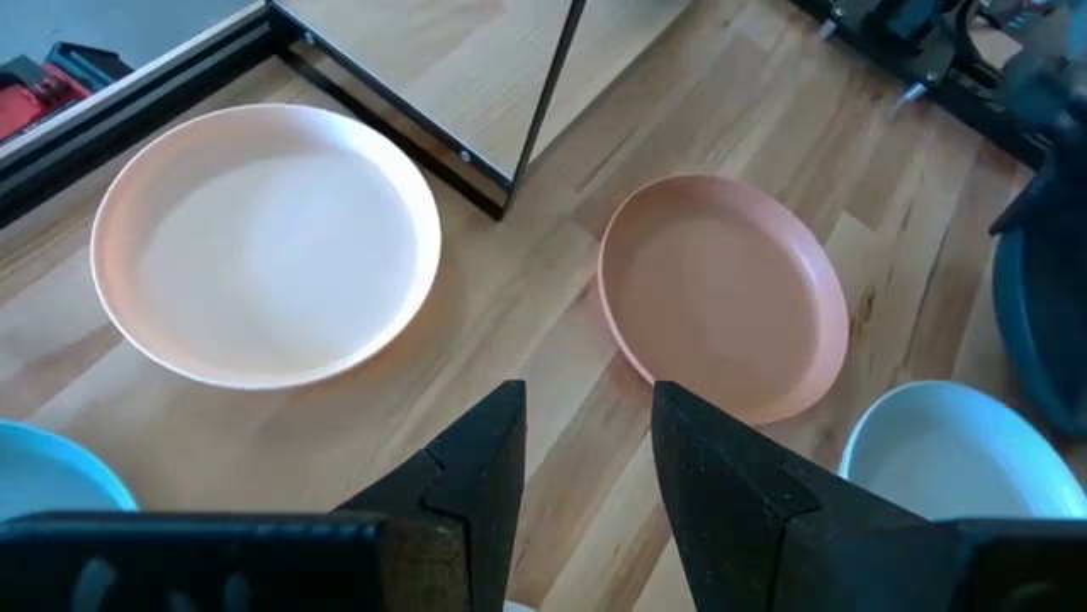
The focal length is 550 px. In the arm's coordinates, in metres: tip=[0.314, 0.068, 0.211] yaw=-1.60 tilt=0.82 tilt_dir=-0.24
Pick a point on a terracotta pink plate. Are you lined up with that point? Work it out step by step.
Terracotta pink plate: at (726, 311)
Going straight down, the gripper lands at: (477, 515)
Gap right in the image ≈ 0.171 m
Gap up in the image ≈ 0.142 m
Image right, in the arm's axes = (cos(yaw), sin(yaw)) = (cos(-1.60), sin(-1.60)) = (-0.029, -1.000)
Image up, in the arm's axes = (-sin(yaw), cos(yaw)) = (1.000, -0.029)
Move = gap right × image right + gap up × image up = 0.171 × (-0.029, -1.000) + 0.142 × (1.000, -0.029) = (0.137, -0.175) m
Target = tip + move = (0.314, 0.068) + (0.137, -0.175) = (0.451, -0.107) m
Length of the move = √(0.137² + (-0.175)²) = 0.222 m
Lined up (within 0.02 m)? 0.222 ≥ 0.02, so no
